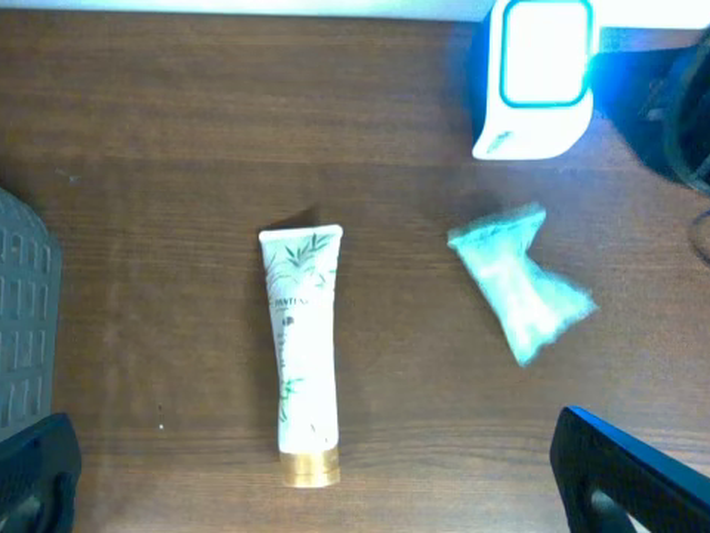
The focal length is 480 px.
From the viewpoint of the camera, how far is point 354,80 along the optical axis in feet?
1.526

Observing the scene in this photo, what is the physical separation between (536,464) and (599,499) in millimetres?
392

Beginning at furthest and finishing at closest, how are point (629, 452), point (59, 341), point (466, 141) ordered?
point (466, 141)
point (59, 341)
point (629, 452)

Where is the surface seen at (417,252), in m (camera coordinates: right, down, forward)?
(0.057, -0.013, 0.449)

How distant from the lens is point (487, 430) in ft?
1.426

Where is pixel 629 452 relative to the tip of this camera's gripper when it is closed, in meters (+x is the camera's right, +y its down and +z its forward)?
(0.051, -0.005, -0.018)

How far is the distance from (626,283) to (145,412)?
1.488 feet

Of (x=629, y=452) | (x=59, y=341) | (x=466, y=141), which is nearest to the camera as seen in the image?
(x=629, y=452)

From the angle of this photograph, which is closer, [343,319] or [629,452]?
[629,452]

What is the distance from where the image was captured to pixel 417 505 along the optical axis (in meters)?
0.421

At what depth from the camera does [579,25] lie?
40.0 centimetres

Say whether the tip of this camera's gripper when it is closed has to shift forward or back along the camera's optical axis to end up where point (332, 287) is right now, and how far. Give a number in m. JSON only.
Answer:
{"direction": "forward", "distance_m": 0.313}

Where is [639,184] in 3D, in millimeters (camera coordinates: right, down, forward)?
(271, -79, 477)

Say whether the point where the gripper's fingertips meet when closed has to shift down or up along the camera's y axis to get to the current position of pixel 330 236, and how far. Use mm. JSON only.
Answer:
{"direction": "up", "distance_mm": 60}

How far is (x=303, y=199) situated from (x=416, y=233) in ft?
0.357

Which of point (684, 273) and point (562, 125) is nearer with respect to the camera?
point (562, 125)

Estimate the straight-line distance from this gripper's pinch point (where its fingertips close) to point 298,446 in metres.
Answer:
0.299

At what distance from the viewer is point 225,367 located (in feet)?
1.377

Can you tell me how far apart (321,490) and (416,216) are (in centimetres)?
25.9

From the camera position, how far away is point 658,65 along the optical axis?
0.288 m

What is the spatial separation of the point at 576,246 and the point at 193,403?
1.244ft

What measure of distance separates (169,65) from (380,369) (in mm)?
350

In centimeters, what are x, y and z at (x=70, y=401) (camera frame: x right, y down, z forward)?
(-25.1, 11.9, 40.3)

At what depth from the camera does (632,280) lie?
464 millimetres

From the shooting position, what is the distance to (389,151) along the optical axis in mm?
459

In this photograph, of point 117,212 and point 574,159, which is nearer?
point 117,212

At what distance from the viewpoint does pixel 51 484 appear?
0.082 meters
